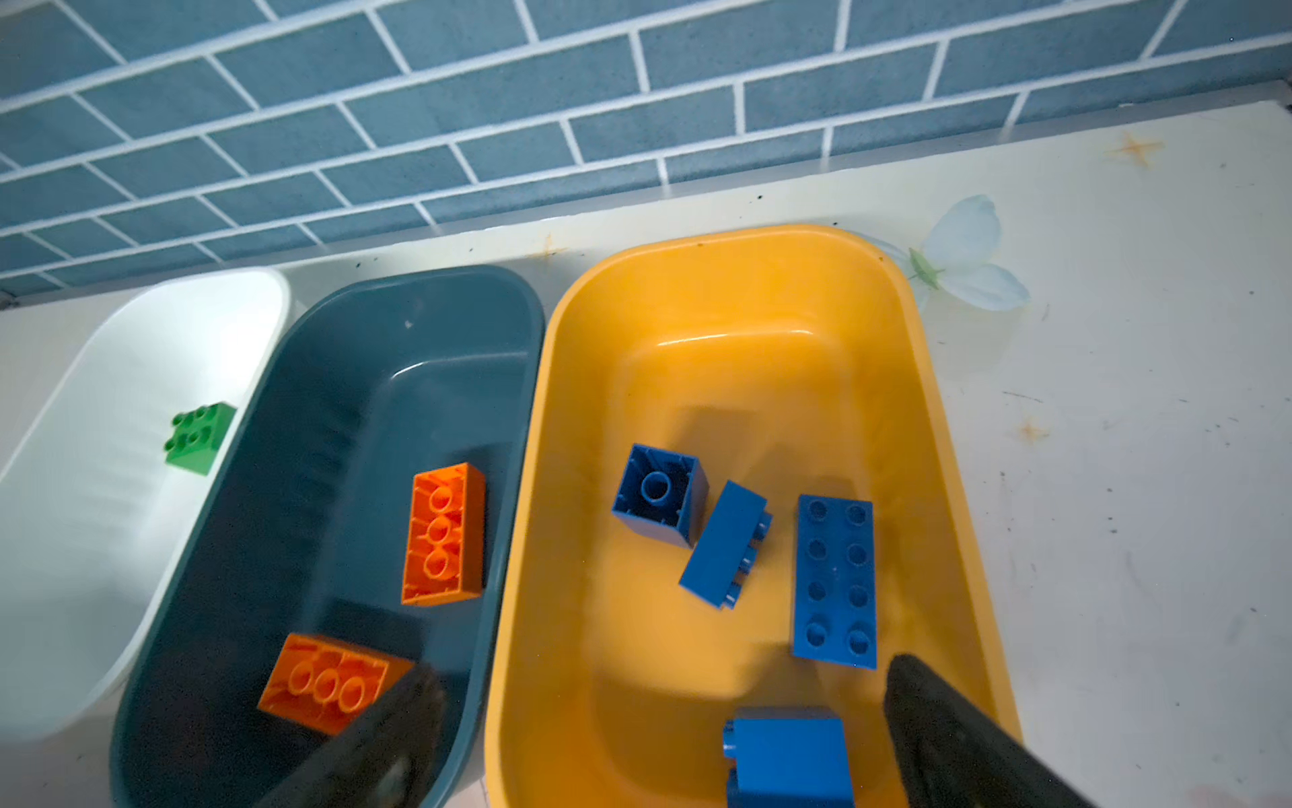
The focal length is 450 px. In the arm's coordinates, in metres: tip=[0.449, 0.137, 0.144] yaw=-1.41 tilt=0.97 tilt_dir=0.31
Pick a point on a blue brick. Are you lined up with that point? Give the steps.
Blue brick: at (836, 618)
Spot straight below the gripper: (714, 681)
Gap right in the image ≈ 0.053 m
Gap up in the image ≈ 0.021 m
Image right, in the arm's axes = (cos(yaw), sin(yaw)) = (cos(-1.41), sin(-1.41)) = (0.160, -0.987)
Image up, in the arm's axes = (-sin(yaw), cos(yaw)) = (0.987, 0.160)
Move = gap right × image right + gap up × image up = 0.053 × (0.160, -0.987) + 0.021 × (0.987, 0.160) = (0.029, -0.049) m
Goal = tip + move = (0.449, 0.137) + (0.029, -0.049) = (0.478, 0.088) m
Length of the move = √(0.029² + (-0.049)²) = 0.057 m
Lined up (within 0.02 m)? 0.057 ≥ 0.02, so no
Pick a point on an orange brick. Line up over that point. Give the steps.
Orange brick: at (446, 520)
Spot straight below the gripper: (714, 681)
Gap right in the image ≈ -0.133 m
Gap up in the image ≈ 0.070 m
Image right, in the arm's axes = (cos(yaw), sin(yaw)) = (cos(-1.41), sin(-1.41)) = (0.160, -0.987)
Image up, in the arm's axes = (-sin(yaw), cos(yaw)) = (0.987, 0.160)
Move = gap right × image right + gap up × image up = -0.133 × (0.160, -0.987) + 0.070 × (0.987, 0.160) = (0.048, 0.142) m
Goal = tip + move = (0.449, 0.137) + (0.048, 0.142) = (0.497, 0.279) m
Length of the move = √(0.048² + 0.142²) = 0.150 m
Lined up already (within 0.02 m)? 0.150 ≥ 0.02, so no
